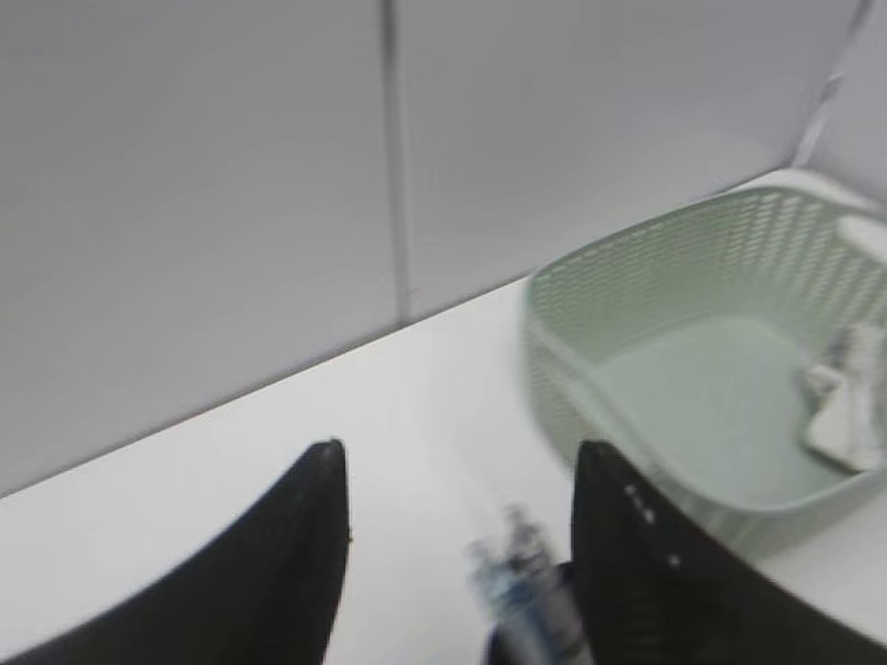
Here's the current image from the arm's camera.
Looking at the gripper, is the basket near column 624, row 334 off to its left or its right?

Right.

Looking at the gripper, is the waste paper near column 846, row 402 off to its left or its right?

Right.

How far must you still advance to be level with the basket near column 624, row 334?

Around 11.2 in.

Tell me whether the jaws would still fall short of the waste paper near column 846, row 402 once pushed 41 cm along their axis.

No.

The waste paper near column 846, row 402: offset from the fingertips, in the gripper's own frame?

8.3 in to the right, then 4.2 in down, then 8.9 in forward.

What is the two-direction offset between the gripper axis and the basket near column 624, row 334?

4.2 in to the right, then 3.6 in down.

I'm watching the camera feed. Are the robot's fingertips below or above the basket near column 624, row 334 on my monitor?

Below.

